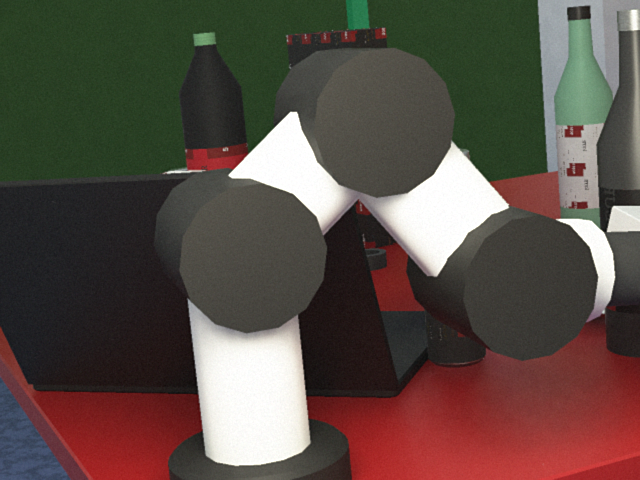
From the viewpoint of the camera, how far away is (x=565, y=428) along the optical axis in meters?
0.906

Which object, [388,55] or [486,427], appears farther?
[486,427]

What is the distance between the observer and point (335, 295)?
0.962m

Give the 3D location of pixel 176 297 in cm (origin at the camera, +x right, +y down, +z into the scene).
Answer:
(-12.0, 4.8, 101.0)

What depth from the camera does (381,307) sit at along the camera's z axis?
4.347 feet

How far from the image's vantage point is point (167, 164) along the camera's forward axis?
178.37 inches

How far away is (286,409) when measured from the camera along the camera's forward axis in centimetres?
79.8

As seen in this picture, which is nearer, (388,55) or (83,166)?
(388,55)

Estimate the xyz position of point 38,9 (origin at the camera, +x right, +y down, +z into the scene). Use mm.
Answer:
(-1048, -859, 4484)

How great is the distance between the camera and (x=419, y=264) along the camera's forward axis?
81.7cm

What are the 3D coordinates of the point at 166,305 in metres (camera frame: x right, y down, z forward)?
(-0.130, 0.055, 1.019)

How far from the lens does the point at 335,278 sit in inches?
37.46

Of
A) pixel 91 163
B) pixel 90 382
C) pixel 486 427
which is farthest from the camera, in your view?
pixel 91 163

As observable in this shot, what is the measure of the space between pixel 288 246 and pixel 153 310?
0.976 feet

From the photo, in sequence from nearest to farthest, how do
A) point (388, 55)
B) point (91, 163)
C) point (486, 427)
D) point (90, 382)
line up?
point (388, 55) < point (486, 427) < point (90, 382) < point (91, 163)

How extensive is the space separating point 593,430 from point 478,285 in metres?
0.203

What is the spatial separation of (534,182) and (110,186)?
4.167 ft

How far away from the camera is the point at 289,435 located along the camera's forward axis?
31.54 inches

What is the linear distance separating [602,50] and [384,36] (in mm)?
1247

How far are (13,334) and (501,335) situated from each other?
508 mm

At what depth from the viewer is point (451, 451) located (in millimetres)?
881

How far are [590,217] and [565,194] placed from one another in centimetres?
4.5
